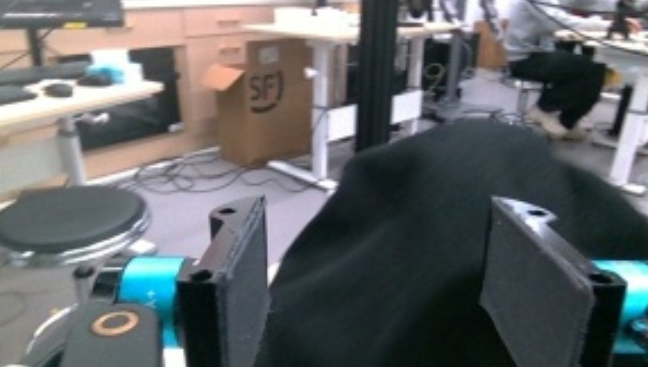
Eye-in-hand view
In the real scene, the spot at x=329, y=130 and the spot at x=23, y=211 are separated by 1.48 meters, point to point.
Seen from the camera, the spot at x=23, y=211 lies at a depth of 1.06 meters.
Taking the spot at x=89, y=205 as the reference, the spot at x=66, y=123 is farther away by 0.63 meters.
Compared with the spot at x=23, y=41, the spot at x=442, y=66 is farther from the lens by 1.50 meters.
The estimated depth of the spot at x=121, y=343 from the camera is 0.06 meters.
From the look of it, the spot at x=329, y=130 is 2.34 meters from the camera.
The direct distance between the spot at x=89, y=205 and the spot at x=23, y=41 works out to 1.40 meters.
